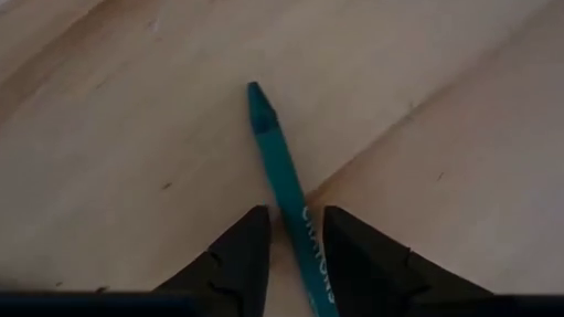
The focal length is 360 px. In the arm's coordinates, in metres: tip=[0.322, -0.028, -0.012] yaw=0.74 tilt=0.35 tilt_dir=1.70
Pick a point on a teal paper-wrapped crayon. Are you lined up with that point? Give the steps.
Teal paper-wrapped crayon: at (291, 209)
Spot straight below the gripper: (300, 224)
Offset right in the picture ~ -0.004 m
Offset up in the picture ~ 0.006 m
Picture right, in the arm's axes = (cos(yaw), sin(yaw)) = (cos(0.74), sin(0.74)) = (0.738, 0.674)
Picture up, in the arm's axes = (-sin(yaw), cos(yaw)) = (-0.674, 0.738)
Move = offset right * picture right + offset up * picture up = -0.004 * (0.738, 0.674) + 0.006 * (-0.674, 0.738) = (-0.007, 0.002) m
New position = tip + move = (0.322, -0.028) + (-0.007, 0.002) = (0.315, -0.026) m
Distance to move = sqrt((-0.007)**2 + 0.002**2) = 0.007 m
Lined up (within 0.02 m)? 0.007 < 0.02, so yes
